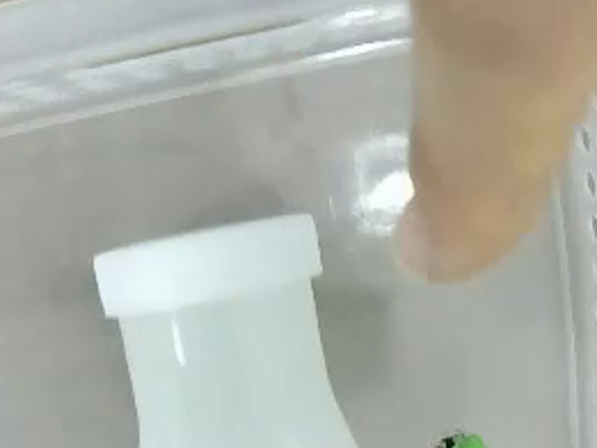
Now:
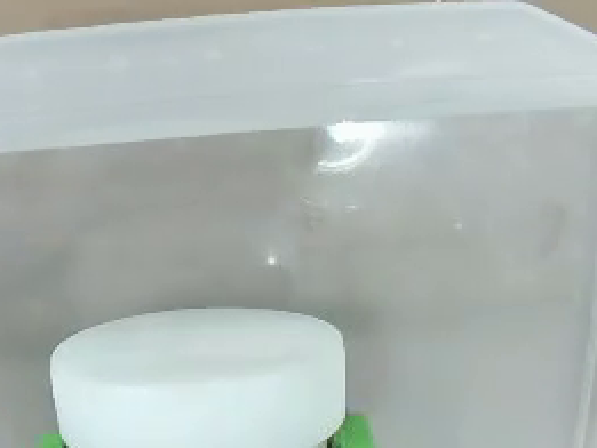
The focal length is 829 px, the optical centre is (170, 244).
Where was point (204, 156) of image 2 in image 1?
[218, 120]
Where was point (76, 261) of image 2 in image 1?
[130, 214]
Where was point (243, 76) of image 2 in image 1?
out of view
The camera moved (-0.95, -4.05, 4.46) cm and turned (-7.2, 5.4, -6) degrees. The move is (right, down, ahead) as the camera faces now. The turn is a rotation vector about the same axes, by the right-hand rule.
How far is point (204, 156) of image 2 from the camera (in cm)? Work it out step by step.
Match in image 1: (218, 120)
Lens distortion: small
With the camera's turn undone = (218, 120) rotated by (7.2, -5.4, 6) degrees = (159, 13)
Shift in y = 13 - 156 = -143 px
Pixels from centre = 13 - 244 = -231 px
Depth = (focal length · move down - pixels from centre · move ahead) / shift = (829 · (-4.05) - (-231) · 4.46) / (-143) = (-3357.45 - (-1030.26)) / (-143) = -2327.19 / (-143) = 16.3 cm
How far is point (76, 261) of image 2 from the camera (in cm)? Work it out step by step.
Match in image 1: (130, 214)
Lens distortion: small
With the camera's turn undone = (130, 214) rotated by (7.2, -5.4, 6) degrees = (59, 100)
Shift in y = 100 - 261 = -161 px
Pixels from centre = 100 - 244 = -144 px
Depth = (focal length · move down - pixels from centre · move ahead) / shift = (829 · (-4.05) - (-144) · 4.46) / (-161) = (-3357.45 - (-642.24)) / (-161) = -2715.21 / (-161) = 16.9 cm
